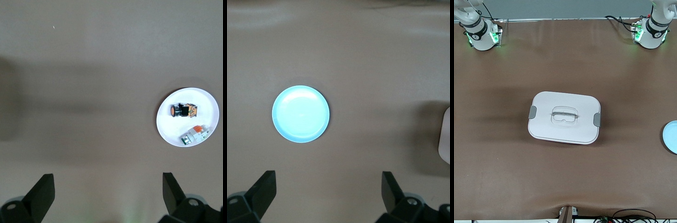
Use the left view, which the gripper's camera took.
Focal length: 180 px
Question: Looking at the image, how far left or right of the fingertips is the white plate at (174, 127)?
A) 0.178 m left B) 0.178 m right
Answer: B)

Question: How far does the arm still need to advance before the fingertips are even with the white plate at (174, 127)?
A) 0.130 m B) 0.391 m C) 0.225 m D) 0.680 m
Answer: B)

